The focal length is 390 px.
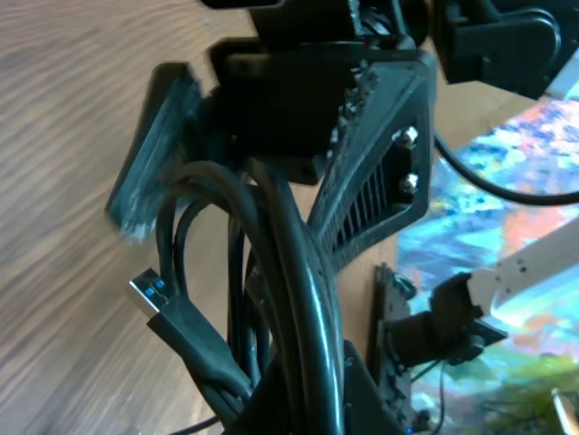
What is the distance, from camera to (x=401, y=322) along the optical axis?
507mm

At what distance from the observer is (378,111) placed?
127 millimetres

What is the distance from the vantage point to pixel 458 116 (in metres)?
0.830

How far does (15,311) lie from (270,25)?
23.0 cm

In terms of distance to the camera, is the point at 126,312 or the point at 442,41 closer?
the point at 442,41

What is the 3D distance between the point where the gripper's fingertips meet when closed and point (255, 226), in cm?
3.9

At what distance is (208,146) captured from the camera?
7.73 inches

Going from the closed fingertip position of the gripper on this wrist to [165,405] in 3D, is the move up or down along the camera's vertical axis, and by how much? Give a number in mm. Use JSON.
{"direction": "down", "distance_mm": 104}

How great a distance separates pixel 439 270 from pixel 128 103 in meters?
0.933

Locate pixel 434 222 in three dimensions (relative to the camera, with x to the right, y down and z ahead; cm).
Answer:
(39.4, 1.5, 102.9)

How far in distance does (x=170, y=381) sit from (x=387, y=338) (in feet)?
0.973

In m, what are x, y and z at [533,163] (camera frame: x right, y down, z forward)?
(0.558, -0.123, 0.845)

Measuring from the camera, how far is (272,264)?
0.075 metres

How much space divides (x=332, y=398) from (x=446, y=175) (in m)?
0.984

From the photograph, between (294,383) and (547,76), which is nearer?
(294,383)

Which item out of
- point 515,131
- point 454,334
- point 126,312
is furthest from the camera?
point 515,131

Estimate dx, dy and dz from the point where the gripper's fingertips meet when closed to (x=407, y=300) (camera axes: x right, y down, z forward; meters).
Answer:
(0.179, 0.097, 0.512)

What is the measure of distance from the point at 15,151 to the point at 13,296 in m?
0.110

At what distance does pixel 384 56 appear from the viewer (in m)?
0.143

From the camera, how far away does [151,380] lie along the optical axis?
11.69 inches

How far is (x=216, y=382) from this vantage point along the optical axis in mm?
134

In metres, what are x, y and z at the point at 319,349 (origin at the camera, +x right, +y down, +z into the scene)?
(0.005, 0.023, 0.067)

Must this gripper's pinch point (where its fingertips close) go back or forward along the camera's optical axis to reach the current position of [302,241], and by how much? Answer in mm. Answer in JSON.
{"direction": "back", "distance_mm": 21}

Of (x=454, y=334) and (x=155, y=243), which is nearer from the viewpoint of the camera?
(x=155, y=243)

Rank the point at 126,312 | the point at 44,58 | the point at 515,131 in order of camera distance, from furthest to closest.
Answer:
the point at 515,131 → the point at 44,58 → the point at 126,312

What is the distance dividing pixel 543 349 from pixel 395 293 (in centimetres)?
93.6

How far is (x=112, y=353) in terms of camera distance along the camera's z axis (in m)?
0.286
